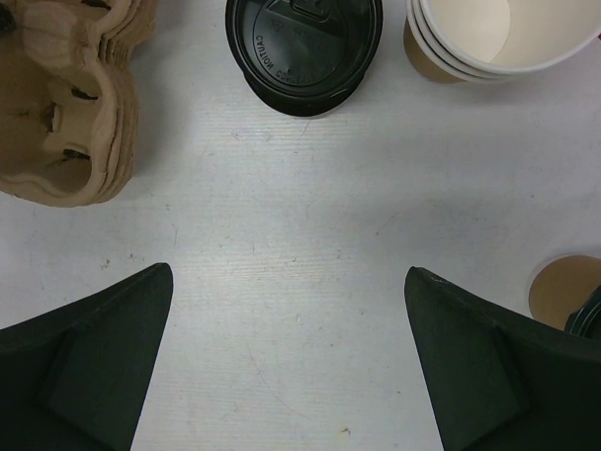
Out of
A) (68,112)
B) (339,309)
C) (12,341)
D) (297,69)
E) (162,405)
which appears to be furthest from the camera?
(162,405)

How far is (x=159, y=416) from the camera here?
37.0 centimetres

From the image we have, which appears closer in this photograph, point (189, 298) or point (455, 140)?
point (455, 140)

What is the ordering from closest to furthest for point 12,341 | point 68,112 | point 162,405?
point 12,341
point 68,112
point 162,405

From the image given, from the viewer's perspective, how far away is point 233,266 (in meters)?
0.33

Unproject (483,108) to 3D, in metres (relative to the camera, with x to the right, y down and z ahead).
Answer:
(0.136, -0.087, 0.288)

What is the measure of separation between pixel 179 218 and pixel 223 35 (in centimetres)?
14.9

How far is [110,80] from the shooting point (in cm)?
23.9

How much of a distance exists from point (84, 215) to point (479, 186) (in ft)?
1.08

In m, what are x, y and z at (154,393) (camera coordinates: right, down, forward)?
(-0.138, 0.159, 0.365)

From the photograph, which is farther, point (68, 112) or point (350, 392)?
point (350, 392)

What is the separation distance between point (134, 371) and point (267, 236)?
0.21 m

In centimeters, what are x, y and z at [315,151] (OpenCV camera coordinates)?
(1.2, -5.8, 30.6)

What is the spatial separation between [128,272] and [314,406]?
0.675ft

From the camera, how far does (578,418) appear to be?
61mm

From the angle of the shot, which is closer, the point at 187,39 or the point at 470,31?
the point at 470,31

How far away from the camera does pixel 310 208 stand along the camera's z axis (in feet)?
1.03

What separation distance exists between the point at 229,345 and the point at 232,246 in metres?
0.09

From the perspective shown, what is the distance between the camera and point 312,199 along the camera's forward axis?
31.3 centimetres

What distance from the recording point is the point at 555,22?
0.638ft

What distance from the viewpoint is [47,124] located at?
0.28 meters

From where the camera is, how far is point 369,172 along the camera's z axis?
305 millimetres

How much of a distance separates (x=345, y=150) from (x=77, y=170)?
0.20 meters
